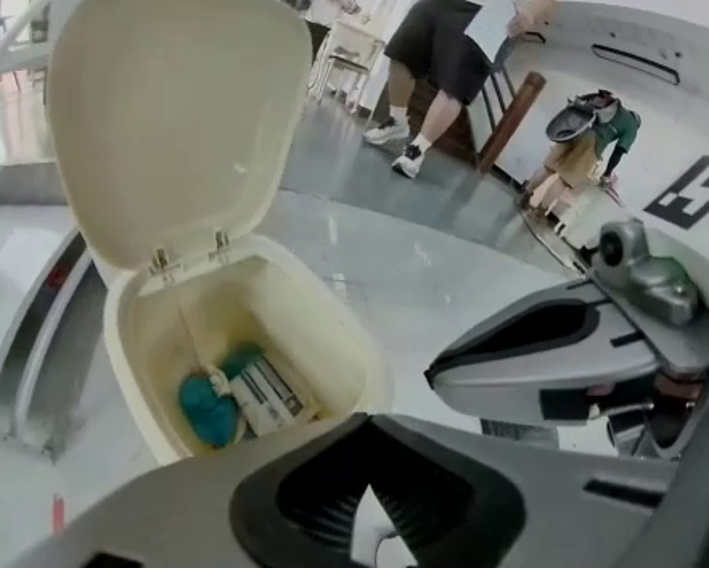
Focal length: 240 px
depth to point (365, 81) = 1759 millimetres
nearer the camera, point (331, 242) or point (457, 127) = Point (331, 242)
est. distance point (238, 246) to point (457, 127) = 3146 millimetres
true distance point (404, 520) to point (365, 81) = 2509 millimetres
nearer item, point (238, 246) vs point (521, 113) = Point (238, 246)
camera depth of point (246, 353) = 423 millimetres
